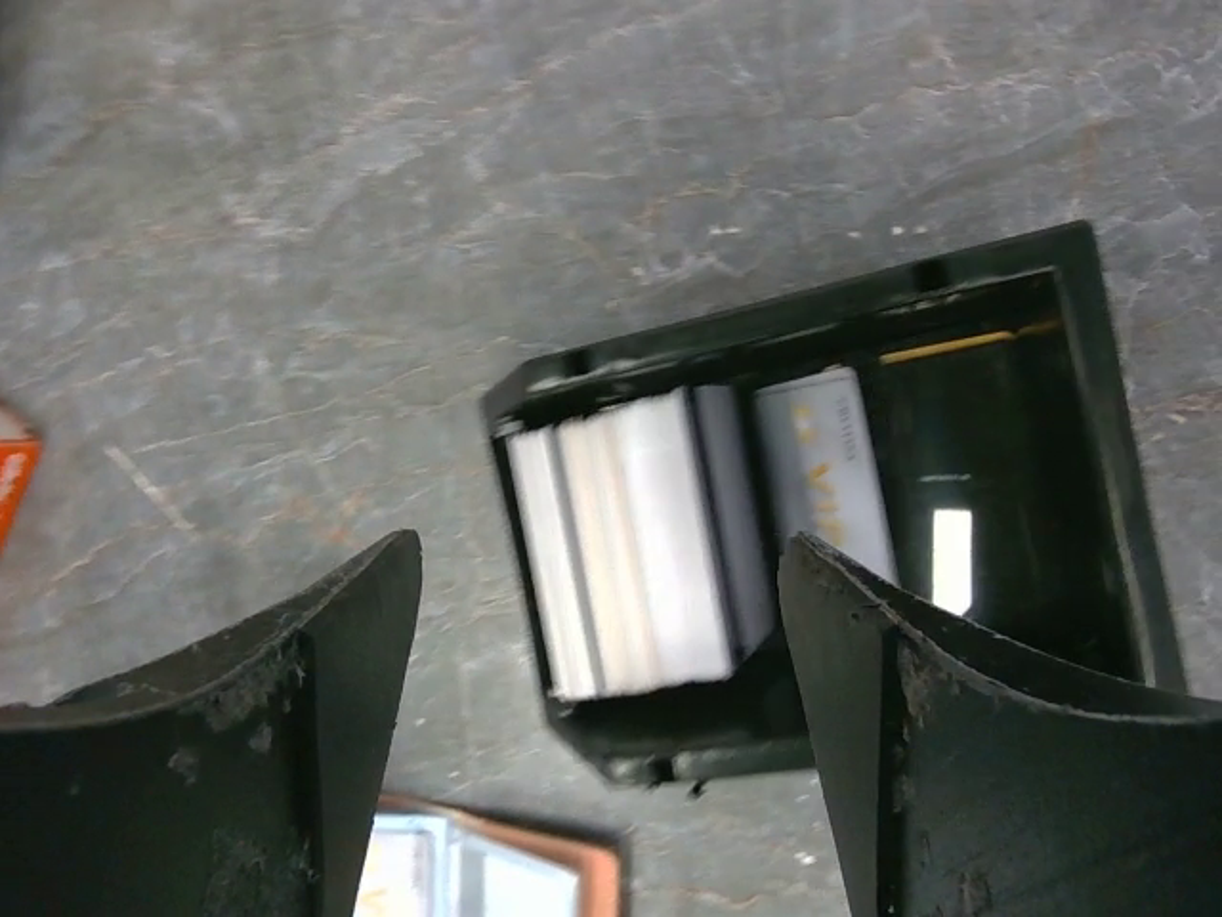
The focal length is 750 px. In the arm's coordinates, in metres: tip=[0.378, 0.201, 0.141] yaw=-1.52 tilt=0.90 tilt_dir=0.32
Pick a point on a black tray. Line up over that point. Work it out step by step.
Black tray: at (1016, 400)
Where the gripper would land: (676, 515)
Error right in the picture ≈ 0.094 m
Error up in the picture ≈ 0.031 m
Picture right, in the arm's axes = (cos(yaw), sin(yaw)) = (cos(-1.52), sin(-1.52)) = (0.051, -0.999)
Picture up, in the arm's axes = (-sin(yaw), cos(yaw)) = (0.999, 0.051)
Move = error right * picture right + error up * picture up = 0.094 * (0.051, -0.999) + 0.031 * (0.999, 0.051) = (0.036, -0.092) m
Goal = tip + move = (0.378, 0.201) + (0.036, -0.092) = (0.414, 0.109) m
Distance to move = sqrt(0.036^2 + (-0.092)^2) = 0.099 m
Already lined up (within 0.02 m)? 0.099 >= 0.02, so no
